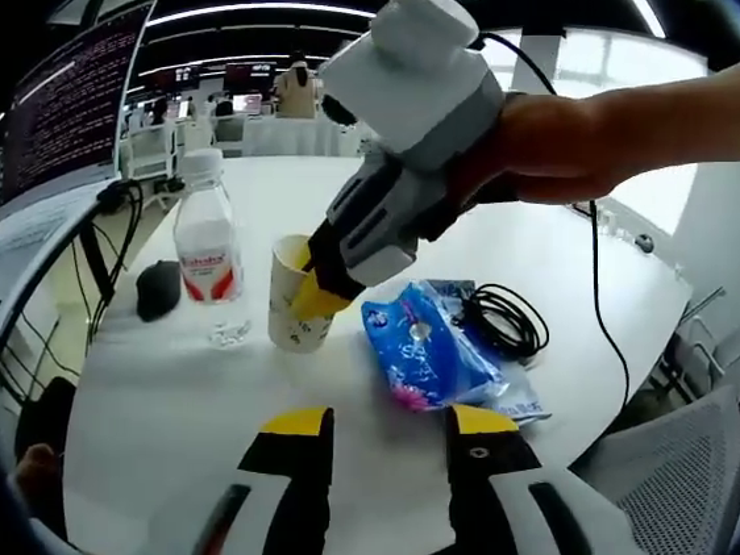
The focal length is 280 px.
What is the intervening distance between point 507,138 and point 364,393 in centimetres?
21.1

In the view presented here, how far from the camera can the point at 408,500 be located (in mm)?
145

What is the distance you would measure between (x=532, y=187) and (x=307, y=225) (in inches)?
15.82

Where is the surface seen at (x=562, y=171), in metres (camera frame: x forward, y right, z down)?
(0.104, 0.092, -0.053)

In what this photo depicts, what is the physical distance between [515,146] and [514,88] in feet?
12.094

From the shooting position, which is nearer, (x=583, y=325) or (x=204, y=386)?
(x=204, y=386)

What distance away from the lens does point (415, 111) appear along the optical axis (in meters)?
0.093

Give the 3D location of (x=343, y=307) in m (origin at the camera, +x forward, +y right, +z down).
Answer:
(0.164, -0.016, 0.017)

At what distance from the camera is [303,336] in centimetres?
20.1

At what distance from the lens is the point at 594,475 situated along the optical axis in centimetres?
14.2

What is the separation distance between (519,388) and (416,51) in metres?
0.277

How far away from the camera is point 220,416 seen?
0.179 meters

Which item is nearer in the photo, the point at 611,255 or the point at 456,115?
the point at 456,115

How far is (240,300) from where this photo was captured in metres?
0.217

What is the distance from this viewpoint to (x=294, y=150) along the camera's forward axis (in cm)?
109.8

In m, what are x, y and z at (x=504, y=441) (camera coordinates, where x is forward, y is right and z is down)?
(0.068, 0.041, 0.051)

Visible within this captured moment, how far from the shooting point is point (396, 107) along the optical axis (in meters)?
0.093

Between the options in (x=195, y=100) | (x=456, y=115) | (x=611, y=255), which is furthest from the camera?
(x=195, y=100)

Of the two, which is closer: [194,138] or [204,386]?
[204,386]

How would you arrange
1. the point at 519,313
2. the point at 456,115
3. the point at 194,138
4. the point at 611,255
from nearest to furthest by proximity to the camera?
the point at 456,115 → the point at 519,313 → the point at 611,255 → the point at 194,138

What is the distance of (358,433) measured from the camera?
7.45 inches

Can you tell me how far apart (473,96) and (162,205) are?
310.3 centimetres

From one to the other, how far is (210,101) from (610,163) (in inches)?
153.41
